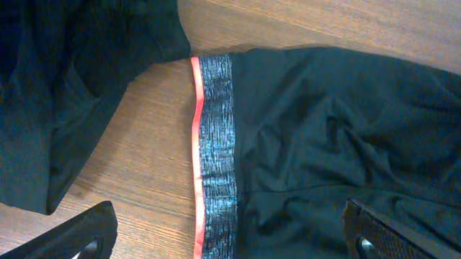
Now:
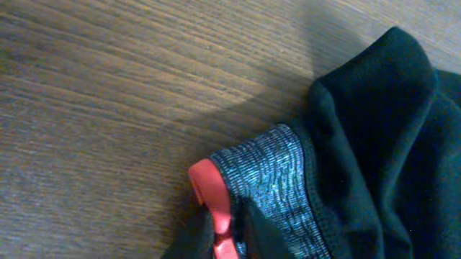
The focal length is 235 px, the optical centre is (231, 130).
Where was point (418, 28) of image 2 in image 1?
[381, 42]
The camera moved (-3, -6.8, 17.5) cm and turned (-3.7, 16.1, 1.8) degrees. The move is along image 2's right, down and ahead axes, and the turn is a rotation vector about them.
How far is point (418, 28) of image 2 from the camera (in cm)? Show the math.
Same point in image 1: (381, 42)
Lens distortion: small
Corrected for the turn = (381, 42) rotated by (3.7, -16.1, -1.8) degrees = (300, 33)
Disparity in x = 300 − 418 = -118 px
Pixels from centre = 300 − 231 = 69 px
Depth = (focal length × move right − pixels from centre × move ahead) / disparity = (235 × (-3) − 69 × 17.5) / (-118) = (-705 − 1207.5) / (-118) = -1912.5 / (-118) = 16.2 cm
